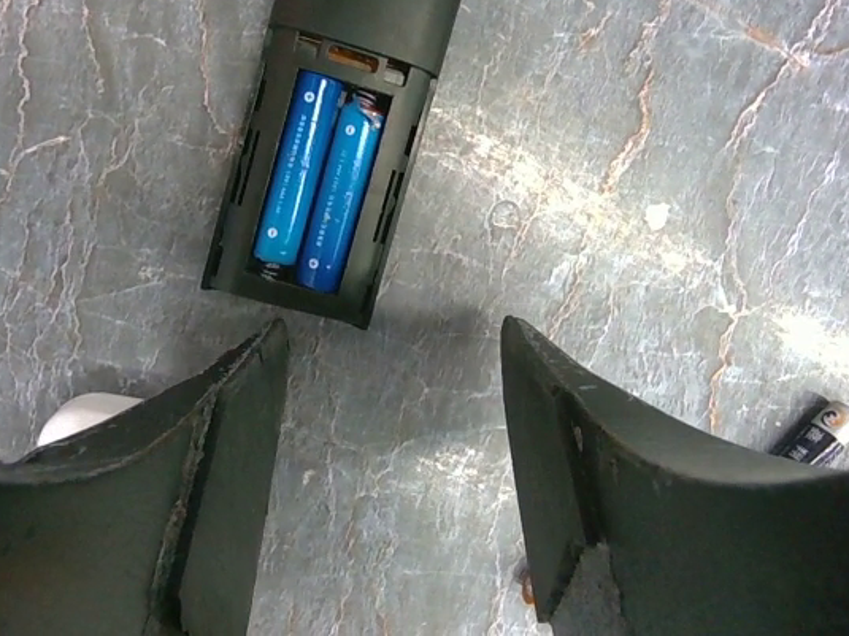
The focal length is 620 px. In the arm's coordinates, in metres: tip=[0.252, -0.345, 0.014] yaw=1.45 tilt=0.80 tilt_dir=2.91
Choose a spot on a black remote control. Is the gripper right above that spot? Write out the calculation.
Black remote control: pixel (361, 18)
Going straight down, the gripper lands at: (389, 332)
Offset right in the image: about -0.007 m
Offset up in the image: about 0.072 m
Image right, in the arm's axes = (cos(yaw), sin(yaw)) = (cos(1.45), sin(1.45)) = (0.121, 0.993)
Image up, in the arm's axes = (-sin(yaw), cos(yaw)) = (-0.993, 0.121)
Move = offset right * image right + offset up * image up = -0.007 * (0.121, 0.993) + 0.072 * (-0.993, 0.121) = (-0.072, 0.002) m
Goal = tip + move = (0.252, -0.345) + (-0.072, 0.002) = (0.180, -0.343) m
Distance to move = sqrt((-0.072)^2 + 0.002^2) = 0.072 m
Lined up (within 0.02 m)? 0.072 >= 0.02, so no
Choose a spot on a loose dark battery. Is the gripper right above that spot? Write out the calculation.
Loose dark battery: pixel (818, 433)
Going straight down, the gripper lands at: (389, 332)
Offset right in the image: about 0.116 m
Offset up in the image: about -0.031 m
Image right, in the arm's axes = (cos(yaw), sin(yaw)) = (cos(1.45), sin(1.45)) = (0.121, 0.993)
Image up, in the arm's axes = (-sin(yaw), cos(yaw)) = (-0.993, 0.121)
Move = offset right * image right + offset up * image up = 0.116 * (0.121, 0.993) + (-0.031) * (-0.993, 0.121) = (0.045, 0.111) m
Goal = tip + move = (0.252, -0.345) + (0.045, 0.111) = (0.297, -0.234) m
Distance to move = sqrt(0.045^2 + 0.111^2) = 0.120 m
Lined up (within 0.02 m)? 0.120 >= 0.02, so no
